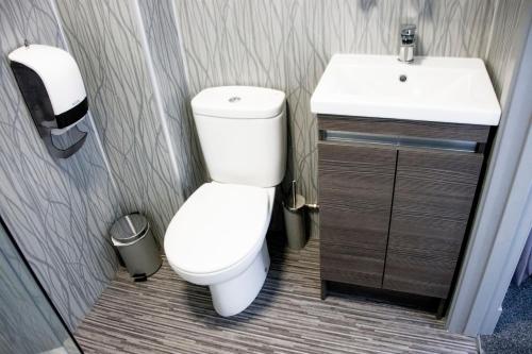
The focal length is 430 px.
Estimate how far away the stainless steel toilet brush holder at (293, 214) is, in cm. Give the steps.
Endpoints: (293, 180), (295, 250)
Real size ≈ 33.8 cm
Size in the image = √((295 − 293)² + (250 − 180)²) = 70 px
Distance from the camera = focal length × real size / size in the image = 430 × 33.8 / 70 = 207.6 cm
